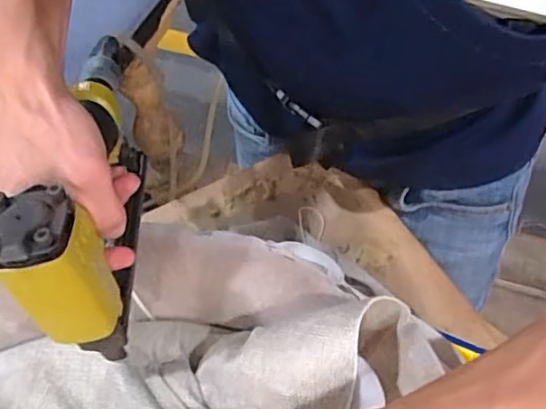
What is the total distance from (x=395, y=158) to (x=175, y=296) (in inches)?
8.18

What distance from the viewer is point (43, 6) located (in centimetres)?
33.8

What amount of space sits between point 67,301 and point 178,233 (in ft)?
0.50

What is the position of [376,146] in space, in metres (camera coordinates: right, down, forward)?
(0.083, -0.046, 0.477)

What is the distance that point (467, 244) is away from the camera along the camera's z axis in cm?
55.4

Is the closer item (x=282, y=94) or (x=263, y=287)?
(x=263, y=287)

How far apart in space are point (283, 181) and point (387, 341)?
0.25 metres

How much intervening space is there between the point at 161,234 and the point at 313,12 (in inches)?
9.01

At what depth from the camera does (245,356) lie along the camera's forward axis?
1.173 feet

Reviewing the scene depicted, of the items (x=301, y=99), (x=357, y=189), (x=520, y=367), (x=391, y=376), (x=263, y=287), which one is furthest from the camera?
(x=357, y=189)

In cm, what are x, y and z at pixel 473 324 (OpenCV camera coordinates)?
(16.1, 9.6, 47.9)

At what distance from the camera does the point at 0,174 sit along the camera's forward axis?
327mm

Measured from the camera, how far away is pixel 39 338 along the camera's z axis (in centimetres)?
42.8

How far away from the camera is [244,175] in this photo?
587mm

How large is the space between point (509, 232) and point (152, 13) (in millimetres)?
987

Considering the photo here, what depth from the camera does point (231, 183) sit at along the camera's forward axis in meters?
0.58

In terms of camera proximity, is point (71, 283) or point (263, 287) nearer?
point (71, 283)

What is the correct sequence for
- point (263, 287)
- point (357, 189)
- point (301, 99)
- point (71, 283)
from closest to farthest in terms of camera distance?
1. point (71, 283)
2. point (263, 287)
3. point (301, 99)
4. point (357, 189)

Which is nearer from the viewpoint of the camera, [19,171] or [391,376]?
[19,171]

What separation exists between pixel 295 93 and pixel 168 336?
0.21 meters

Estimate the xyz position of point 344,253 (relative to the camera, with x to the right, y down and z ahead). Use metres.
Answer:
(0.063, 0.043, 0.525)

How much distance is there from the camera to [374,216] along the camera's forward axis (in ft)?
1.79

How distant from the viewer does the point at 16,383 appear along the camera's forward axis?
1.263ft
